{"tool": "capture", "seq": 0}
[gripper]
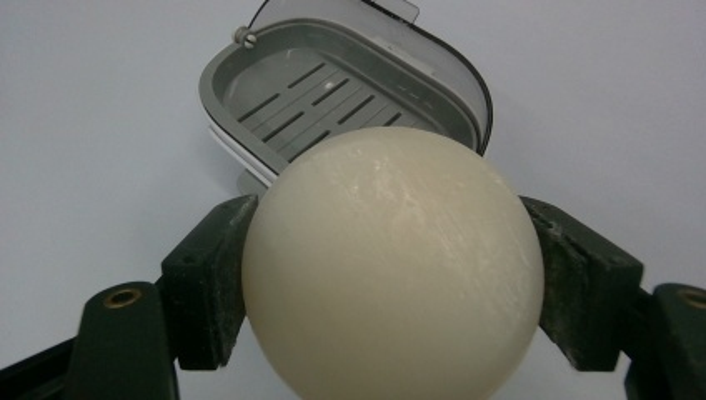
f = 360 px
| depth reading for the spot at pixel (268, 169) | 14.4 cm. |
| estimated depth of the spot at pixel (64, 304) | 18.7 cm. |
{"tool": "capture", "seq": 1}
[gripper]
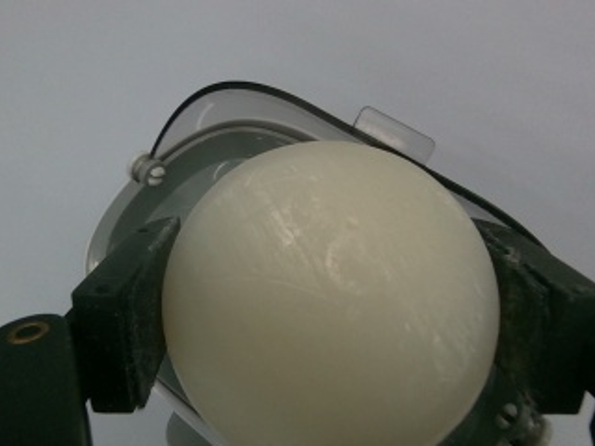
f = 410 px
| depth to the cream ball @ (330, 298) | 7.1 cm. |
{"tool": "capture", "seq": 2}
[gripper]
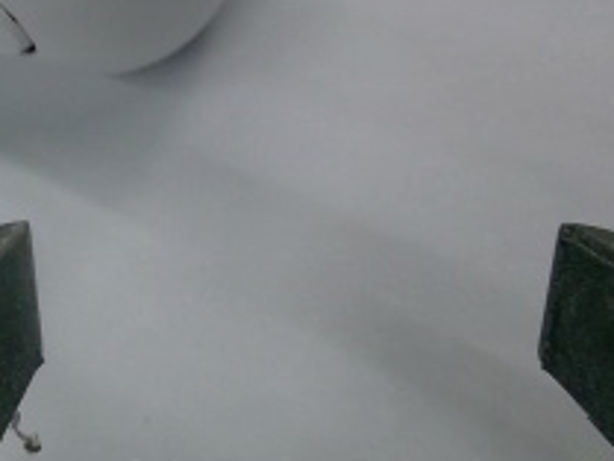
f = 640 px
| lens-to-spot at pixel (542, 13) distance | 16.9 cm. |
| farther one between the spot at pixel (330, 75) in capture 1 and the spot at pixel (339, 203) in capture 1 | The spot at pixel (330, 75) in capture 1. |
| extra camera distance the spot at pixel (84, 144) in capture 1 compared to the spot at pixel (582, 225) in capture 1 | 3.7 cm. |
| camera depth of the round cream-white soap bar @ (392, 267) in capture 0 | 7.1 cm. |
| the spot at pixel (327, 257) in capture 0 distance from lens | 7.3 cm. |
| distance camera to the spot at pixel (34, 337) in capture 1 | 6.2 cm. |
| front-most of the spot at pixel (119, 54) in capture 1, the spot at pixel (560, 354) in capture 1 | The spot at pixel (560, 354) in capture 1. |
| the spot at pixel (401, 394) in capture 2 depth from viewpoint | 13.9 cm. |
